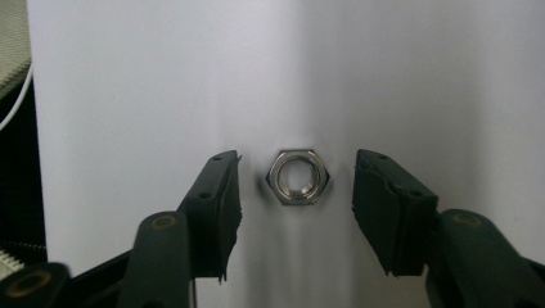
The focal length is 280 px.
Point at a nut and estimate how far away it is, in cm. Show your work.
Location: (305, 195)
Edges: (266, 177), (328, 177)
Size in pixels = 328 - 266 = 62 px
Physical size ~ 2.4 cm
Distance from the camera = focal length * physical size / size in pixels = 280 * 2.4 / 62 = 10.8 cm
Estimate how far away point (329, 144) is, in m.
0.11
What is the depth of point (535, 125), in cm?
10.9
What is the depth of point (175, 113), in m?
0.11
